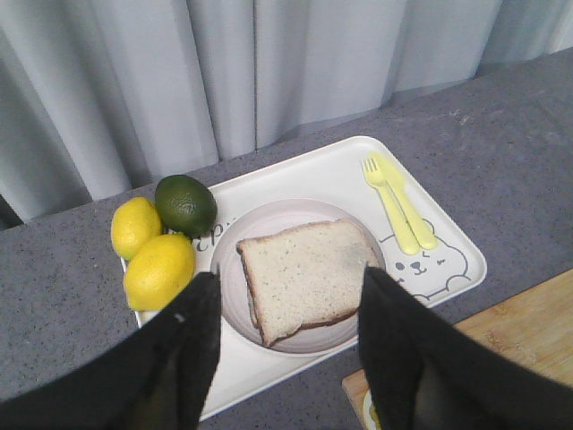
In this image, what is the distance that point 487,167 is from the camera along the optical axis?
0.61 metres

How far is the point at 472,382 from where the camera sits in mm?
68

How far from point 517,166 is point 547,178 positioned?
0.04 meters

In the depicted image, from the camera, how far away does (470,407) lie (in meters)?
0.07

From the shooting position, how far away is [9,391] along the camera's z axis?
43.3 centimetres

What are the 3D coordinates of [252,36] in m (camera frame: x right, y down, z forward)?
(-0.040, -0.185, 0.512)

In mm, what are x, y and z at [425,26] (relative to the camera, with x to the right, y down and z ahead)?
(199, -242, 635)

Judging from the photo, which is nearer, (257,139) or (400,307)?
(400,307)

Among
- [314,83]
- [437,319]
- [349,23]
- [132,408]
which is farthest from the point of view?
[314,83]

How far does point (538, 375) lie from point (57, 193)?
25.08 inches

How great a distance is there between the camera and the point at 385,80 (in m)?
0.68

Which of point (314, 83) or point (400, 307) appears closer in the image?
point (400, 307)

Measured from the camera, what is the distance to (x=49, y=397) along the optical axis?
6.5cm

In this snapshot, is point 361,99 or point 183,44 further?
point 361,99

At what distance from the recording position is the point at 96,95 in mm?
520

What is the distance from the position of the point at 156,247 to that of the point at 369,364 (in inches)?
15.35

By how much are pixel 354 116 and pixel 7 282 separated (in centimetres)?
52.2

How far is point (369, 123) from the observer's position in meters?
0.68

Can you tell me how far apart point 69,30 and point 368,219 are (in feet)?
1.30

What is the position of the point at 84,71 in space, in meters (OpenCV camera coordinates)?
(-0.225, -0.137, 0.491)

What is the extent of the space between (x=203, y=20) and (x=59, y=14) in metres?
0.14

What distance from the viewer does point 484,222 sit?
21.69 inches

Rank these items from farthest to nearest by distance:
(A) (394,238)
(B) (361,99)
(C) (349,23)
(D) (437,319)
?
(B) (361,99) > (C) (349,23) > (A) (394,238) > (D) (437,319)
